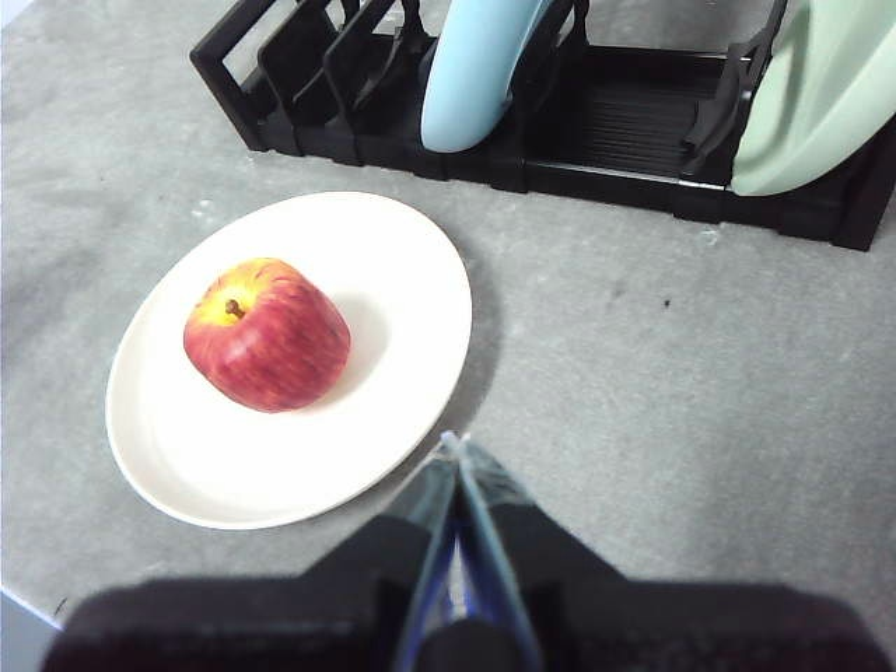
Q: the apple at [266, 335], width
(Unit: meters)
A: 0.075
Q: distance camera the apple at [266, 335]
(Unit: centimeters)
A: 27.9
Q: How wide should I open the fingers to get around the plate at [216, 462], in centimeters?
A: 19.4
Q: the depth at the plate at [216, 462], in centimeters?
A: 31.5
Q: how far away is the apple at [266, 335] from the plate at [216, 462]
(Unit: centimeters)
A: 8.1
